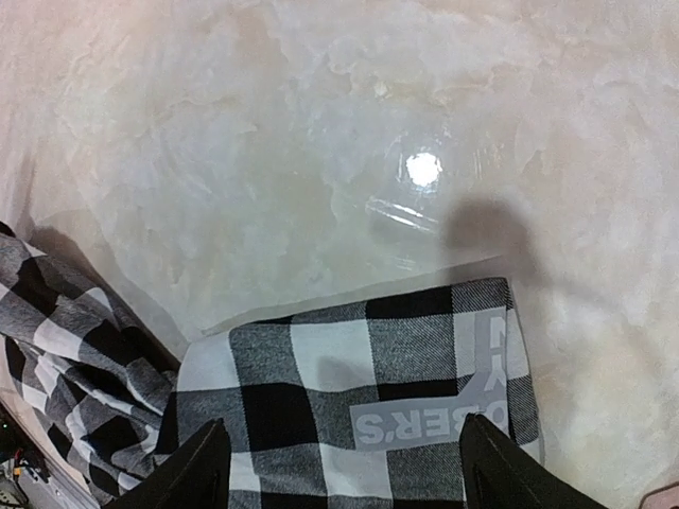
In camera coordinates, the point at x=540, y=193 has a depth of 14.1 centimetres.
The point at x=277, y=207 has a depth from the camera of 17.9 centimetres.
The point at x=367, y=101 has a depth from the camera of 15.9 centimetres.
Along the camera's viewing axis, the point at x=72, y=136 is 22.9 centimetres out.
